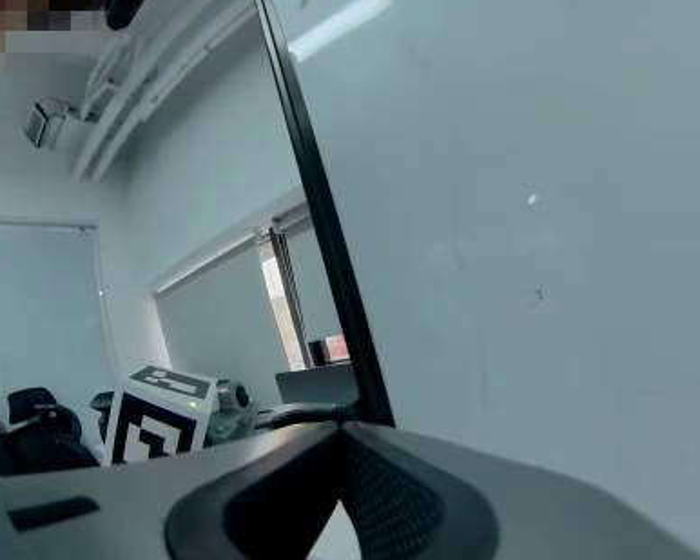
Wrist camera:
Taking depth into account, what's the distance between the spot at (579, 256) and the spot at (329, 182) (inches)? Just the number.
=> 6.9
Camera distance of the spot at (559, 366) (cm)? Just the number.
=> 14.4
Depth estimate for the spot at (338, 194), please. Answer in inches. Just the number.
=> 7.9
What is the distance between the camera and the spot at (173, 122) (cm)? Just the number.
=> 151.1
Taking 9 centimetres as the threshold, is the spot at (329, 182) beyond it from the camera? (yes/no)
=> yes
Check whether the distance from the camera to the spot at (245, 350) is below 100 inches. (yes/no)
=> yes
